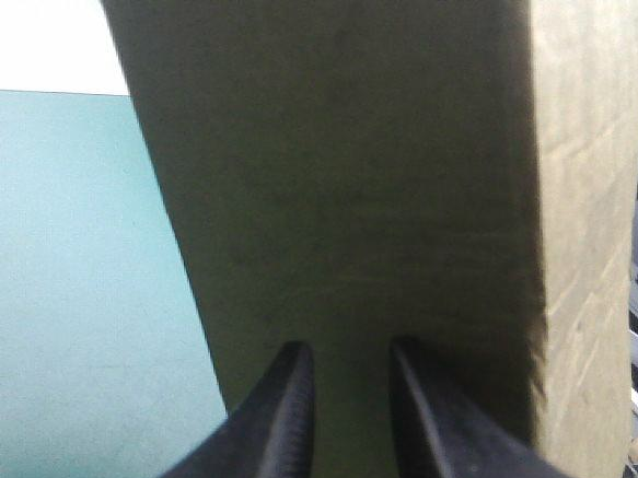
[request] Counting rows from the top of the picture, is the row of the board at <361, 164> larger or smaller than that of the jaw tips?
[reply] smaller
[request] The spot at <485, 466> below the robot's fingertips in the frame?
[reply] yes
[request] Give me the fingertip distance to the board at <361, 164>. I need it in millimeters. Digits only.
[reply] 48
